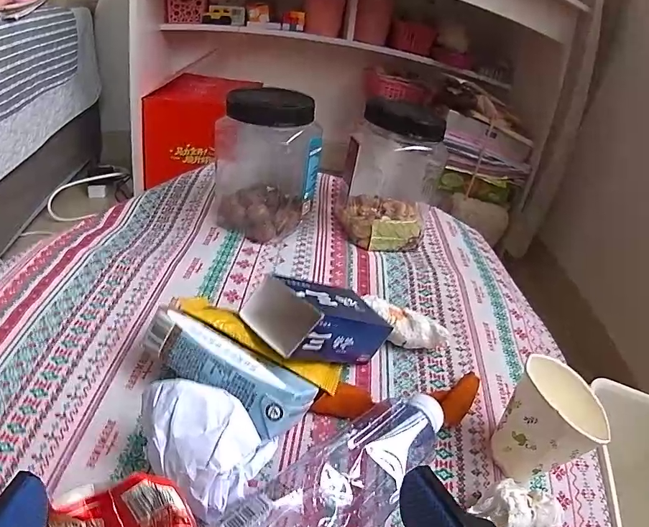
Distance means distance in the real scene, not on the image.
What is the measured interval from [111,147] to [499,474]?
133.1 centimetres

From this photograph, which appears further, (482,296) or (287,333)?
(482,296)

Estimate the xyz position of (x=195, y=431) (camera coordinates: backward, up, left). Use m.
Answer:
(-0.212, -0.088, 0.067)

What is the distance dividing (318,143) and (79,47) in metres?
0.832

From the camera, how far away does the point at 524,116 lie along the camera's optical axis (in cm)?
107.5

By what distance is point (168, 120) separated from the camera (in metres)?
0.944

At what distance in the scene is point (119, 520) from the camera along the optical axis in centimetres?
16.2

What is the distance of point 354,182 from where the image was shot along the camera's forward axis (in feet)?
1.694

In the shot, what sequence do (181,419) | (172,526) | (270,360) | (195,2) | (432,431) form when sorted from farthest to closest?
(195,2)
(270,360)
(432,431)
(181,419)
(172,526)

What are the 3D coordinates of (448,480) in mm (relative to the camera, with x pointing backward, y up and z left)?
(-288, -151, -98)

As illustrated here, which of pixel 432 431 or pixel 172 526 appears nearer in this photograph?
pixel 172 526

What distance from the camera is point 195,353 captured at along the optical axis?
274mm

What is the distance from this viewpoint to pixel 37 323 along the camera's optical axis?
0.322m

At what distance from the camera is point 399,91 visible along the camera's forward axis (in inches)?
45.26

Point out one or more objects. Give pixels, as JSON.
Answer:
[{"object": "clear plastic bottle", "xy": [327, 489]}]

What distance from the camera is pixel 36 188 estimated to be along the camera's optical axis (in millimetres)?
845

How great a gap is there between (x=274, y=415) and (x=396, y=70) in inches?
48.53

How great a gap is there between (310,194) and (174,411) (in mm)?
345
